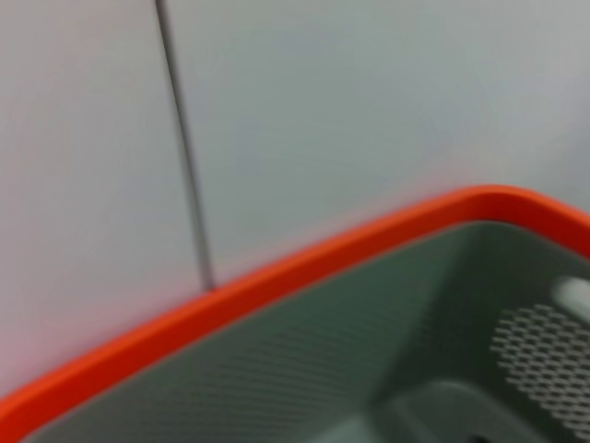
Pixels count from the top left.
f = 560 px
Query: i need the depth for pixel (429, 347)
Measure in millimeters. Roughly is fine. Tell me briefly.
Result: I'd say 442 millimeters.
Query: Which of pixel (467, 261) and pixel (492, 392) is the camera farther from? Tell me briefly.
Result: Pixel (492, 392) is further away.
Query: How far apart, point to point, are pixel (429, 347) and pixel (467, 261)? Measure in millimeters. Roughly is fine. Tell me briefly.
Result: Roughly 86 millimeters.
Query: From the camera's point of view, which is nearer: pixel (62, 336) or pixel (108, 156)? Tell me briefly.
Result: Pixel (108, 156) is nearer the lens.
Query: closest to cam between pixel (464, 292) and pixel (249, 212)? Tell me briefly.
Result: Pixel (249, 212) is nearer.
